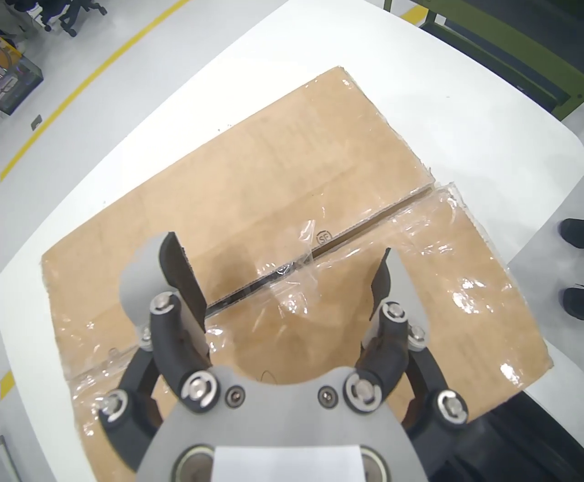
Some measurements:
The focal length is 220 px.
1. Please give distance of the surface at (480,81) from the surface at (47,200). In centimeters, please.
210.5 cm
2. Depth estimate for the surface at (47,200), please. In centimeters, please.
131.0 cm
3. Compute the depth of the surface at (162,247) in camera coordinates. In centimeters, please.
9.7 cm
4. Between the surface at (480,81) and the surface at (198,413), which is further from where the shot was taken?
the surface at (480,81)
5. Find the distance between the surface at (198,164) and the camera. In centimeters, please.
17.4 cm
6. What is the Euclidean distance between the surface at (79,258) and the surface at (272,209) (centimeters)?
17.2 cm
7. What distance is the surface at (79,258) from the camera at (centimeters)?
17.6 cm
